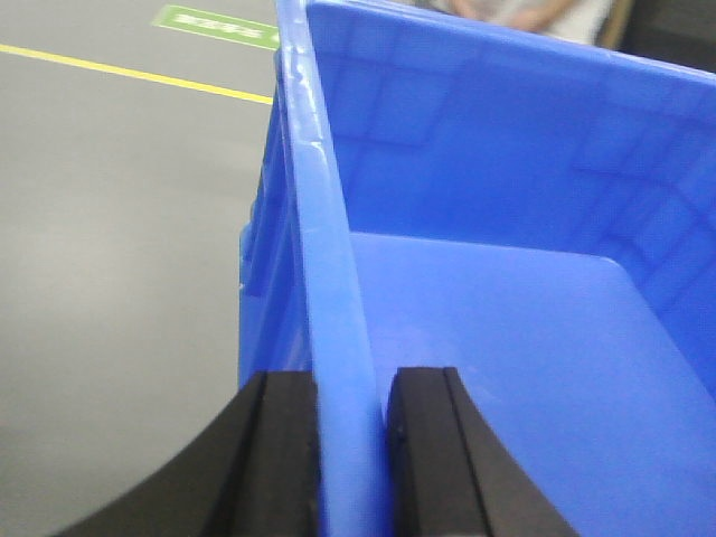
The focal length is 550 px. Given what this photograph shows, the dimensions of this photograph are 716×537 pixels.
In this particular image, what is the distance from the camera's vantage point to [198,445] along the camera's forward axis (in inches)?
3.46

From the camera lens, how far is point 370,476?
10.8 cm

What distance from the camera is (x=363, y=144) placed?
0.362 metres

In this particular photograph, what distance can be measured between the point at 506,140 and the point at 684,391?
0.714ft

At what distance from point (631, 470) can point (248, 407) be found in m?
0.317

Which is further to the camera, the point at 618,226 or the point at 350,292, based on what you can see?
the point at 618,226

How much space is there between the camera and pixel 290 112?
0.198 m

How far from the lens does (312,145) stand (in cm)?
18.2

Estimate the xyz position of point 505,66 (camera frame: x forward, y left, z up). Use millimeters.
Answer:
(328, -94, 105)

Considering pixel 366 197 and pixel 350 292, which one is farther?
pixel 366 197

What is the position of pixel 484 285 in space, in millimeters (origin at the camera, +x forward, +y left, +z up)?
(401, -101, -31)

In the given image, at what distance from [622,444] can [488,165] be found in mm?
197

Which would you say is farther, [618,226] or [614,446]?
[618,226]

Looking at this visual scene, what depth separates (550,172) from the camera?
0.395m

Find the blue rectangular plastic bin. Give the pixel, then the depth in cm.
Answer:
(503, 324), 38.2 cm

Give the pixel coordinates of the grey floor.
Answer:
(113, 224)

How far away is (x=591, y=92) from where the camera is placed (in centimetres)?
34.4

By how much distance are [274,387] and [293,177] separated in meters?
0.077

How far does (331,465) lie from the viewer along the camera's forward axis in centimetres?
10.8
